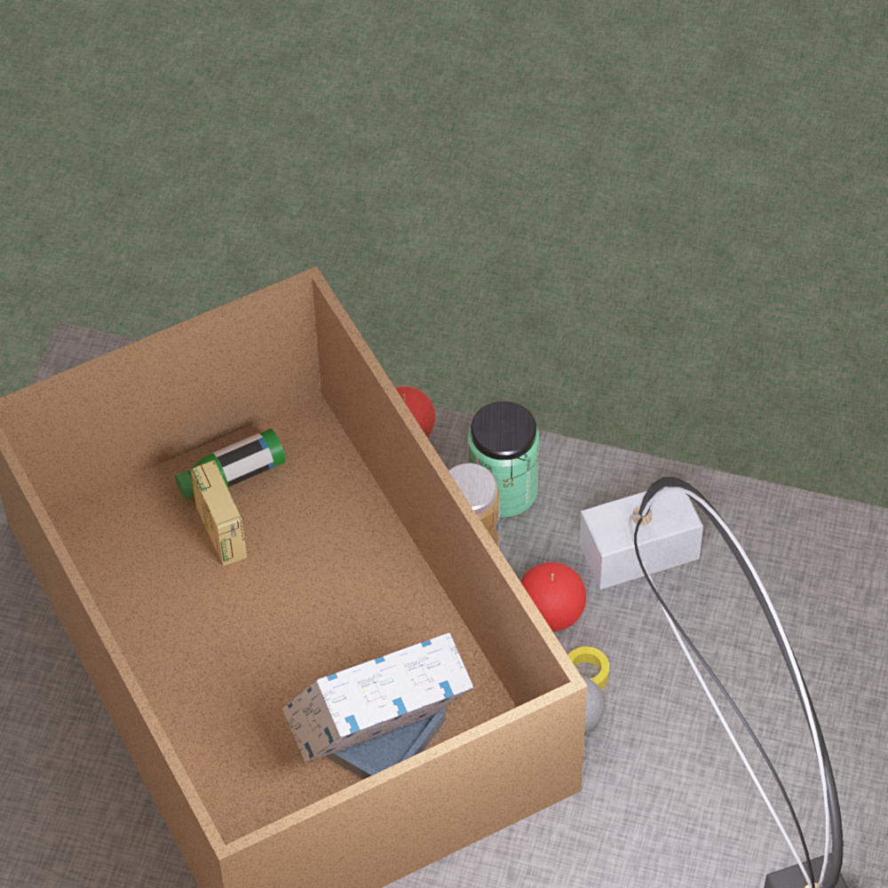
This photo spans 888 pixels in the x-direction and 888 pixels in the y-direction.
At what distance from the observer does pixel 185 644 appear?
300.3 cm

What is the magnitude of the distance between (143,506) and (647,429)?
1.098 meters

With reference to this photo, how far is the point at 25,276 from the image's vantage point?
13.701ft

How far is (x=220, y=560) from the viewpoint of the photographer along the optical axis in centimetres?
306.4

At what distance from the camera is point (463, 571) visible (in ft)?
9.613

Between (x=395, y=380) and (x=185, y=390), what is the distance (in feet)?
3.351

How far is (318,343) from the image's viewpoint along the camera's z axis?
310.8 cm

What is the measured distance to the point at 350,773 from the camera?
9.547 feet

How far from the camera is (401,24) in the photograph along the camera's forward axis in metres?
4.464

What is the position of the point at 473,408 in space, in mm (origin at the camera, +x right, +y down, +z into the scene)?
(43, -52, 4025)

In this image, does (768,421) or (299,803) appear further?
(768,421)

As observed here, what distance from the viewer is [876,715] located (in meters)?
2.945

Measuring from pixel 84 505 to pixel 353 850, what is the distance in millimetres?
589

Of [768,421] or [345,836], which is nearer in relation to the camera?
[345,836]

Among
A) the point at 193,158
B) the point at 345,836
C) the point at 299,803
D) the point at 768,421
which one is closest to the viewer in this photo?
the point at 345,836

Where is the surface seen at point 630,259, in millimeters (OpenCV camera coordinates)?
(281, -279, 4180)

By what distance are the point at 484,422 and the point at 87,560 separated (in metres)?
0.468
